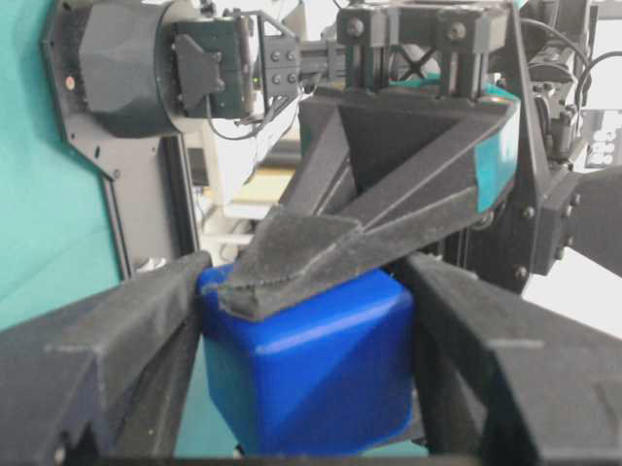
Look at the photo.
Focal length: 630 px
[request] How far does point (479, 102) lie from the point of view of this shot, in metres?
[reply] Close to 0.17 metres.
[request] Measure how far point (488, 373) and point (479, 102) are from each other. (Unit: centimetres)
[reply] About 10 centimetres.
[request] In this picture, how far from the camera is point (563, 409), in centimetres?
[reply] I'd estimate 8 centimetres.
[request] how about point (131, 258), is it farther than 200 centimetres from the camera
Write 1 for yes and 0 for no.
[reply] 0
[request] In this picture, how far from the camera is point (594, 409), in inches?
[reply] It's roughly 3 inches from the lens.
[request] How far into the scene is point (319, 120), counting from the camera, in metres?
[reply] 0.18 metres or so.
